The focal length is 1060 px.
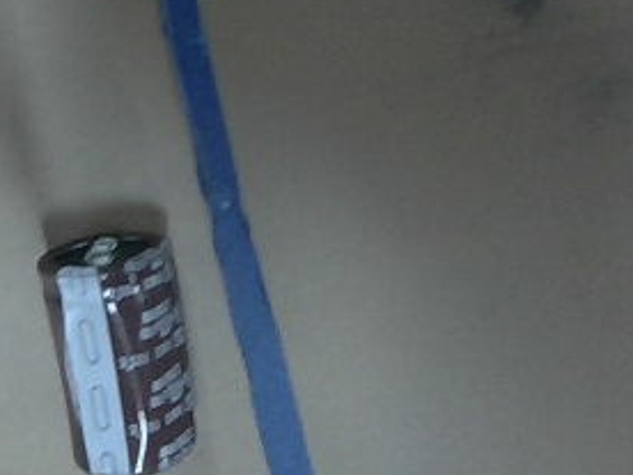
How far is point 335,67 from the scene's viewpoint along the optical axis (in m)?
0.25

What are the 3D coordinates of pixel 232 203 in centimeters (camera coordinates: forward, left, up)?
(25.6, 2.0, 0.8)

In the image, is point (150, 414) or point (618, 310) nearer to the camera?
point (150, 414)

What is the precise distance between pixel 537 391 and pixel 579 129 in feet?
0.22

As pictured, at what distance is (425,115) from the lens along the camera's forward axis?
10.07 inches

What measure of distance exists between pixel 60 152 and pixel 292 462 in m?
0.10

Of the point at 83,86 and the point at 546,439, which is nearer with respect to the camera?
the point at 83,86

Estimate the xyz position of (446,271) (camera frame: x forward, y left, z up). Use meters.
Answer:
(0.268, -0.032, -0.008)

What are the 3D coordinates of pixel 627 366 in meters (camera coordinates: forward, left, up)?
(0.281, -0.078, -0.032)

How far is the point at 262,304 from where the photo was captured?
10.40 inches

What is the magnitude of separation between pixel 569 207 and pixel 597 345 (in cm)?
3.7

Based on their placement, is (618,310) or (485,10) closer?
(485,10)

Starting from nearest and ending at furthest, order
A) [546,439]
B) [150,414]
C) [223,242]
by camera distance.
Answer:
[150,414] < [223,242] < [546,439]

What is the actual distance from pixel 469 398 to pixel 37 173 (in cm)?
12.3

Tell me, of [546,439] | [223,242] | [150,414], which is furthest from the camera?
[546,439]

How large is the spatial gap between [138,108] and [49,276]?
46 millimetres

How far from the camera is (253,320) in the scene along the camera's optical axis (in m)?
0.27

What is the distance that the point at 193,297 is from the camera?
0.859 ft

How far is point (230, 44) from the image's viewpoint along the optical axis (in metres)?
0.24

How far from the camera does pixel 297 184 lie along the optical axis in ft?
0.84

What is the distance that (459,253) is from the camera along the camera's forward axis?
0.875 feet

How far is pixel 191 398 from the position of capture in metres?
0.25

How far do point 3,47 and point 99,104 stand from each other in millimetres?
26
